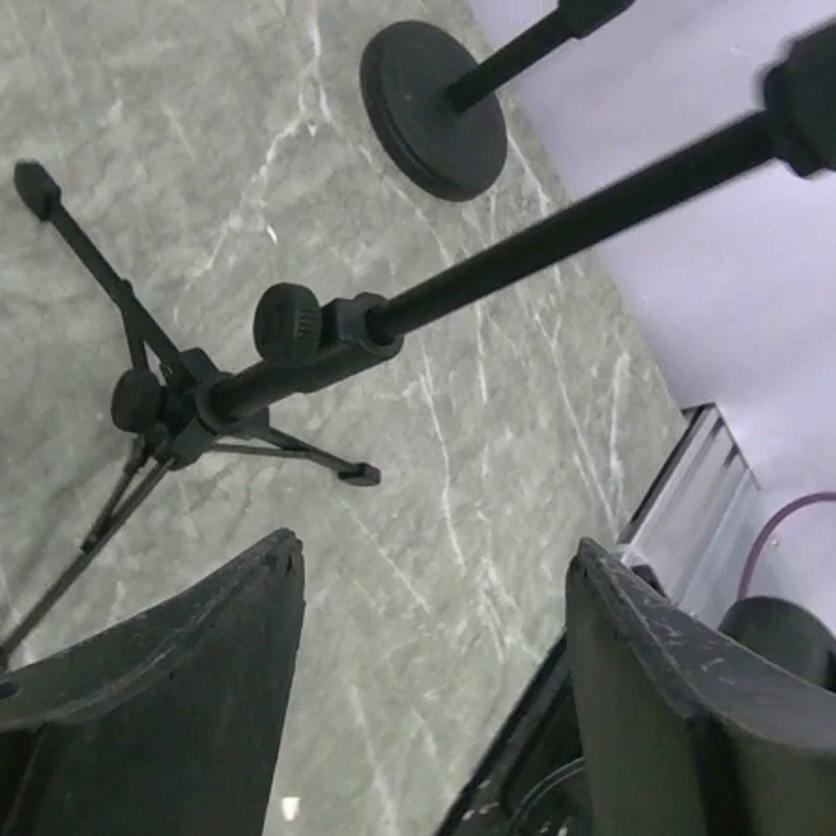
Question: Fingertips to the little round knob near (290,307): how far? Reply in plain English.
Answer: 9.0 cm away.

